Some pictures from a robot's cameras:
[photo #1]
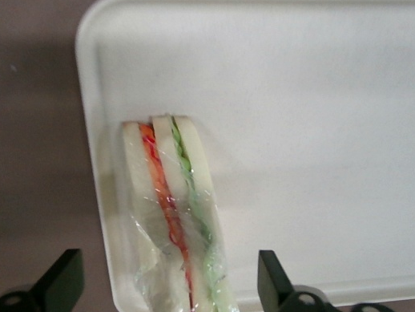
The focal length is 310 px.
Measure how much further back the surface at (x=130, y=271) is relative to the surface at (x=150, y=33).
0.065 m.

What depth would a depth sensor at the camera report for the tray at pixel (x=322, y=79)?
0.221 m.

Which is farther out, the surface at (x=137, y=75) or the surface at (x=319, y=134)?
The surface at (x=319, y=134).

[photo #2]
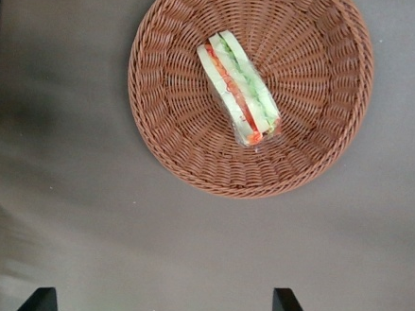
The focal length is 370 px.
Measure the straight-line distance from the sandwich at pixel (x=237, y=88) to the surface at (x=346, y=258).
0.343 m.

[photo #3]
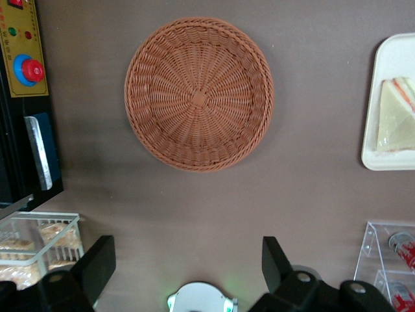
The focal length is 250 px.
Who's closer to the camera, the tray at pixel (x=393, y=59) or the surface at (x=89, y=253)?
The surface at (x=89, y=253).

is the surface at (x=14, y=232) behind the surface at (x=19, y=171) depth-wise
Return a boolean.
True

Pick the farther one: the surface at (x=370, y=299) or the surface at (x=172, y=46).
The surface at (x=172, y=46).

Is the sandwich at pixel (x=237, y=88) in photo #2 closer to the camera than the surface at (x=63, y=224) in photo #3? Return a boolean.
True

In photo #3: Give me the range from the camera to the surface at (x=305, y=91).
0.512 m.

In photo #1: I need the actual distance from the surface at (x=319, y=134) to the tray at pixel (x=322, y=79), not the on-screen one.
0.041 m.

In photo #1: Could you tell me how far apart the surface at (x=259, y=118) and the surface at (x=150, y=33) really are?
0.095 m.

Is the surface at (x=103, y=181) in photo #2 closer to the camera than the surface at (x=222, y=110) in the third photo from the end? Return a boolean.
False

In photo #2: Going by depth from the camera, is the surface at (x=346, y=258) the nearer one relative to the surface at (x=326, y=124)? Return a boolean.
False

